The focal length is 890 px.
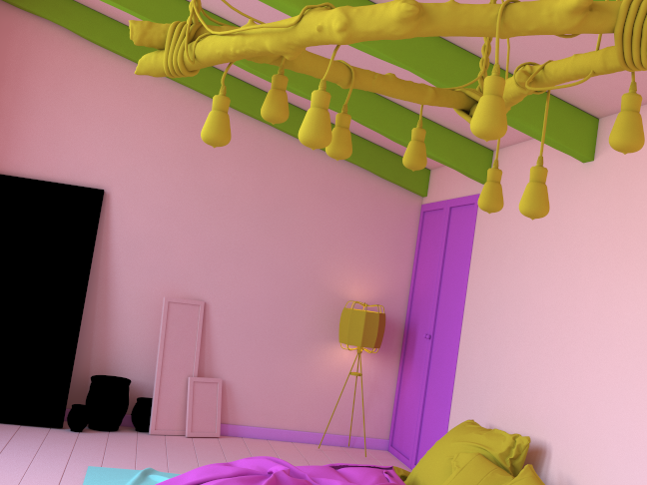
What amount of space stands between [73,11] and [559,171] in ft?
16.2

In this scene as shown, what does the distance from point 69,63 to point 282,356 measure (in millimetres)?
3498

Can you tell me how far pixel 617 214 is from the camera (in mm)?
5228

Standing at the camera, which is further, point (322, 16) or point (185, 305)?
point (185, 305)

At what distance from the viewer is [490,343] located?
6.87 m

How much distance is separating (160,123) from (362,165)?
80.2 inches

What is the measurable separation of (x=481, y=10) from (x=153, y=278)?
22.0 feet

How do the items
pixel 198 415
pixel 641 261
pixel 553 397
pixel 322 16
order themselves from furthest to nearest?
pixel 198 415
pixel 553 397
pixel 641 261
pixel 322 16

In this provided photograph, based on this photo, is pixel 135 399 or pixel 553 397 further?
pixel 135 399

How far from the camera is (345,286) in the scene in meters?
9.08

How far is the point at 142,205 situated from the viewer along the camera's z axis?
871 centimetres

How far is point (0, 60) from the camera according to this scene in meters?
8.48

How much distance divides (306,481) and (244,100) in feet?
14.8

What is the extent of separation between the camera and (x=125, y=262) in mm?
8668

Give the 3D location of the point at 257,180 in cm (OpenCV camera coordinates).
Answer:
(-66, -63, 892)

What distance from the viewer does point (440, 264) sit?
328 inches

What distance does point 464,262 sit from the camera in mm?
7765

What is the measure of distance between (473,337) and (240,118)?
333 centimetres

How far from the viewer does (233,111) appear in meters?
8.88

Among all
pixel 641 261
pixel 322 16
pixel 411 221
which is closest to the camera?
pixel 322 16

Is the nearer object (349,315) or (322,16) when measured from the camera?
(322,16)

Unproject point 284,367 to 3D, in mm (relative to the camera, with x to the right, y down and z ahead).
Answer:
(-391, 1255, 8943)

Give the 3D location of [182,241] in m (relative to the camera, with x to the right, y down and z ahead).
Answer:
(-1.37, -0.02, 8.78)
